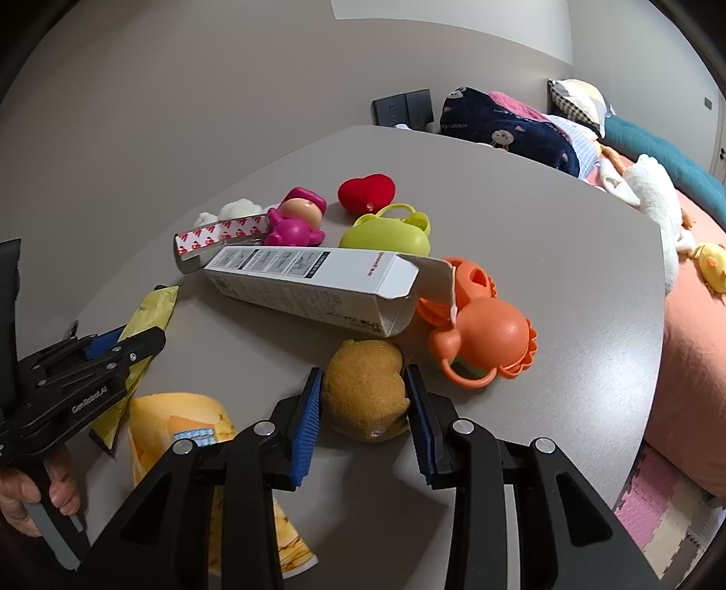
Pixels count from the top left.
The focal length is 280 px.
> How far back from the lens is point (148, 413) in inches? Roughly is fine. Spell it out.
three inches
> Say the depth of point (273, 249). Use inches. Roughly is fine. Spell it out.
six inches
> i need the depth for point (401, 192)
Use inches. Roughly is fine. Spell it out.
nine inches
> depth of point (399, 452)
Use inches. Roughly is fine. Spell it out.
four inches
